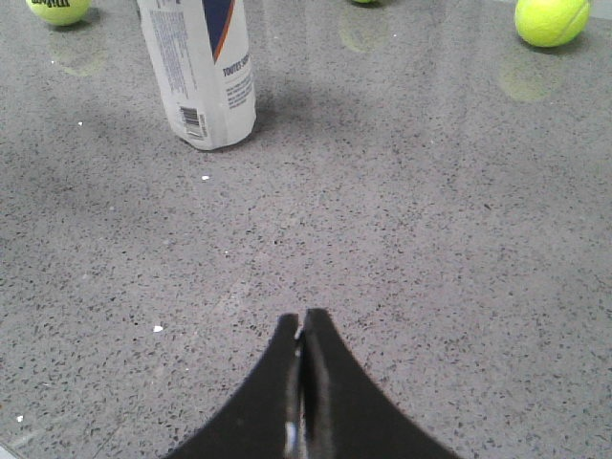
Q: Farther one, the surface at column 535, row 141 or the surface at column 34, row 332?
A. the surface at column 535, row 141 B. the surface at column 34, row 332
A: A
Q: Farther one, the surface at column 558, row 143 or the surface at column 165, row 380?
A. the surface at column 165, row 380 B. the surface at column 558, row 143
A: B
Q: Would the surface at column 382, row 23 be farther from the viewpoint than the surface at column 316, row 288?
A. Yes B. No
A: A
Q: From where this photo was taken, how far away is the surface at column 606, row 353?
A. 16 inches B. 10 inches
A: B
